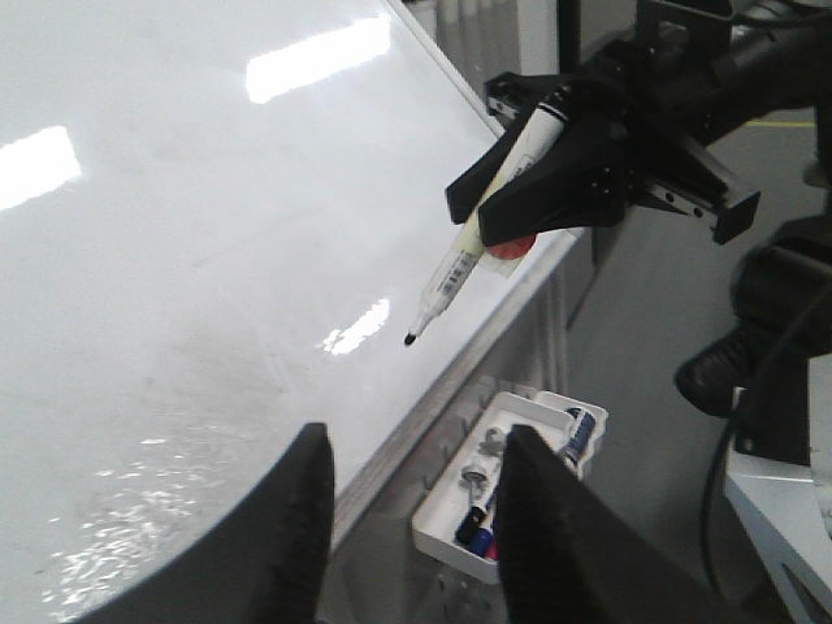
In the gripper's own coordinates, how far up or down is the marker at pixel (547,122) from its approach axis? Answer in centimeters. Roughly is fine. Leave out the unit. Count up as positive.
4
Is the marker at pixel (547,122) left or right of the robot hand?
right
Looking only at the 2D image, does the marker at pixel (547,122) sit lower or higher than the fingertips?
higher
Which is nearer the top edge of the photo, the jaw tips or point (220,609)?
the jaw tips
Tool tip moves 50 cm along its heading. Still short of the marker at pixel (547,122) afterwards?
no
